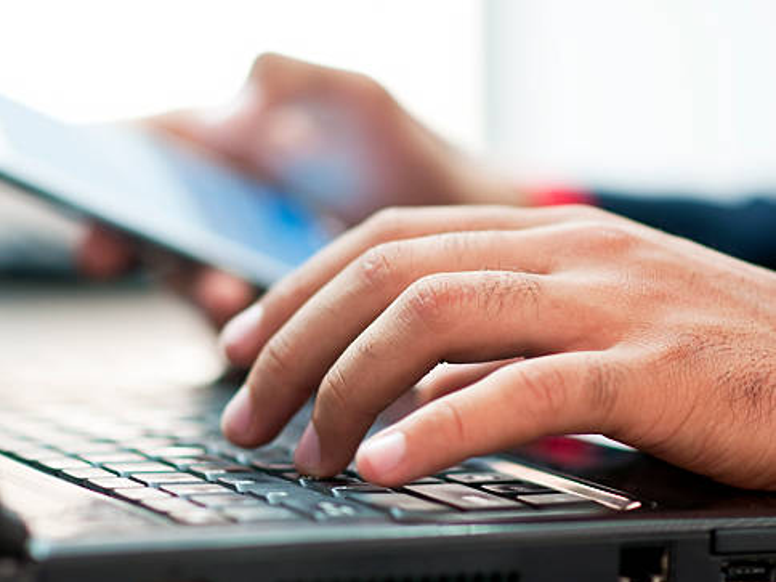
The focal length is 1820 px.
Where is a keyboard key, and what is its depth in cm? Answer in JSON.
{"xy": [464, 497], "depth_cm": 38.4}
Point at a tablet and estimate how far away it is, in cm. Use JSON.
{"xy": [129, 180], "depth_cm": 64.0}
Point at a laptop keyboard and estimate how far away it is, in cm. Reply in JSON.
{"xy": [230, 475], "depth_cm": 40.0}
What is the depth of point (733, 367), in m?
0.405
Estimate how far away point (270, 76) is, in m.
0.733
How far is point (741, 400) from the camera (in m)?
0.400
